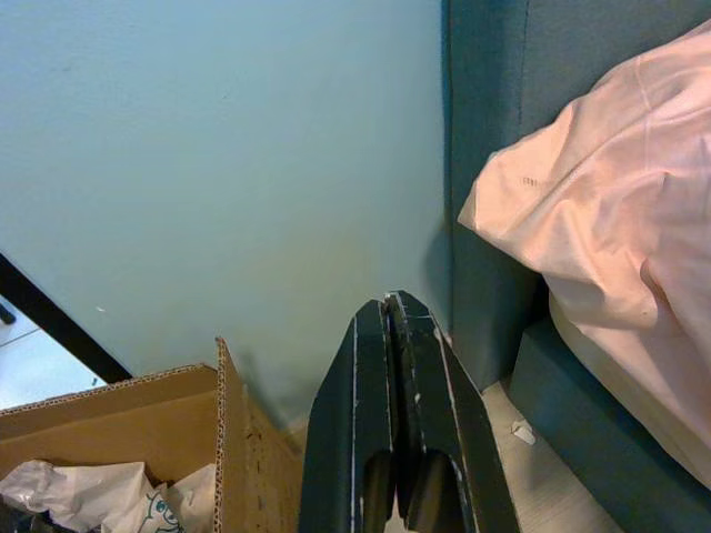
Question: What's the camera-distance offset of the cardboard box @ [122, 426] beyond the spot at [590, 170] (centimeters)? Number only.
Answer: 11.8

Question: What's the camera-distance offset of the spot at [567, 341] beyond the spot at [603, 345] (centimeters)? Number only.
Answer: 15.8

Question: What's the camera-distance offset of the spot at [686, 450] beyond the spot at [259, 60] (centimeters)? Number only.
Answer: 6.0

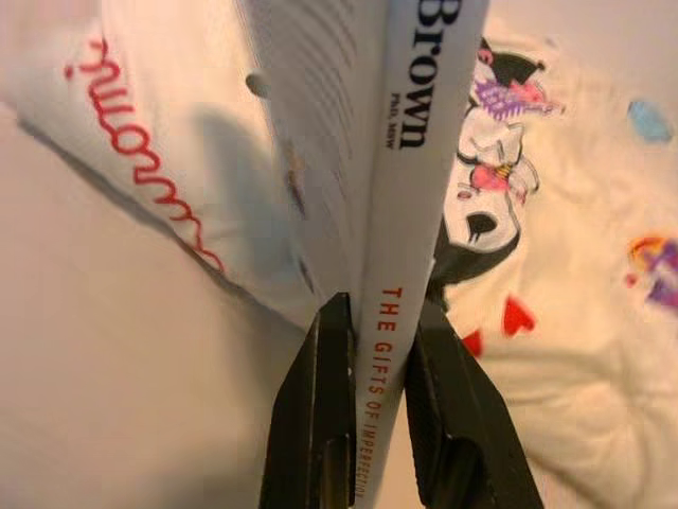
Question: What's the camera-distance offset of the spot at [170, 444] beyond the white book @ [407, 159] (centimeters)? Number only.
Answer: 15.5

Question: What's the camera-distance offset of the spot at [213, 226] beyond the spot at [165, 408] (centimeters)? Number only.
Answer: 3.6

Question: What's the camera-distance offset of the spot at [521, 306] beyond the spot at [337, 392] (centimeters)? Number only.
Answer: 19.5

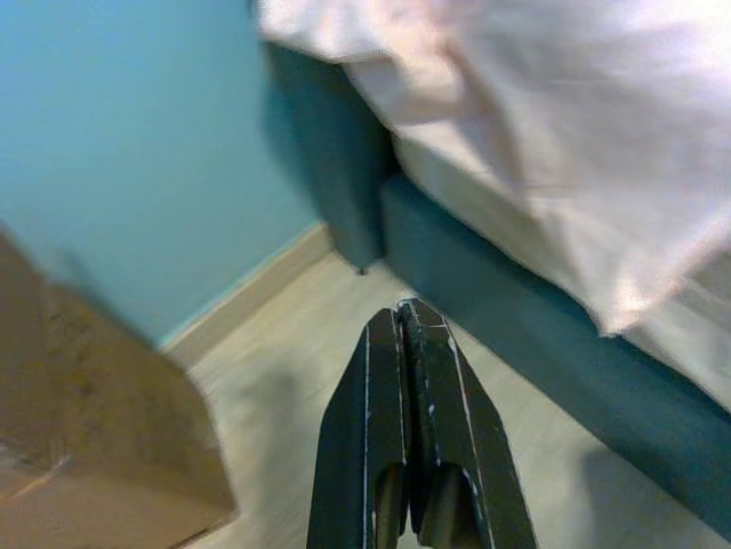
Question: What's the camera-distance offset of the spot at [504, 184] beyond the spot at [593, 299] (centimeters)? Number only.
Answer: 8.6

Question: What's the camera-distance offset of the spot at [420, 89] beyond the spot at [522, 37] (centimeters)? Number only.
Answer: 6.2

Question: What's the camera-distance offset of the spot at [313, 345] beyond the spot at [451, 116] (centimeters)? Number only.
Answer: 38.0

